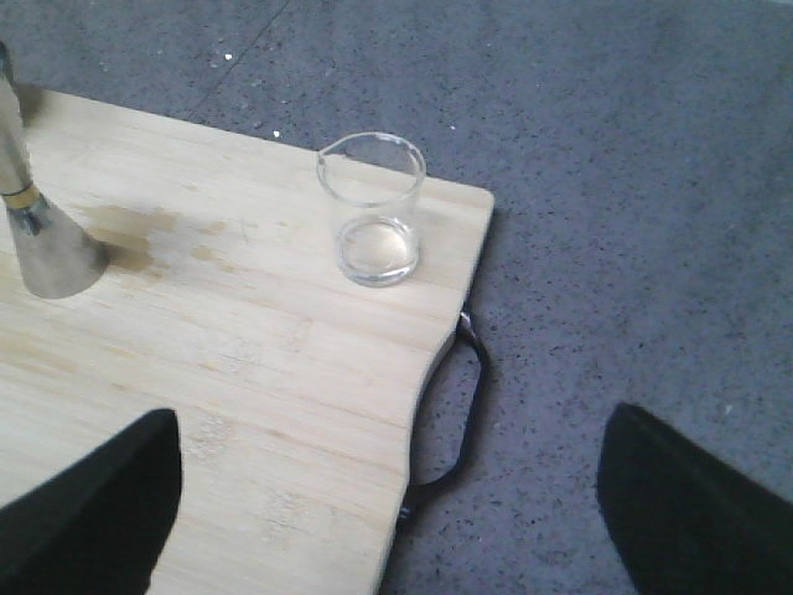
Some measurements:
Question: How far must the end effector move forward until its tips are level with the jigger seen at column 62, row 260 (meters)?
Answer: 0.176

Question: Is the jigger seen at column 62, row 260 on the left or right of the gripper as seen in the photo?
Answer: left

